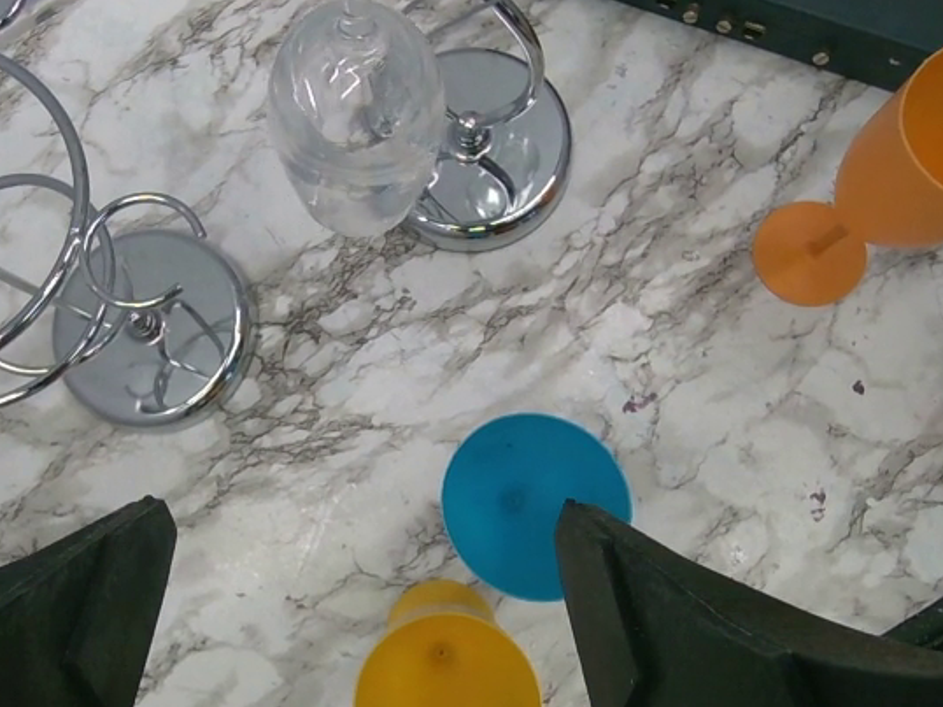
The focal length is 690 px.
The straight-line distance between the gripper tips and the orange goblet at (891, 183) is three hundred thirty-four millimetres.
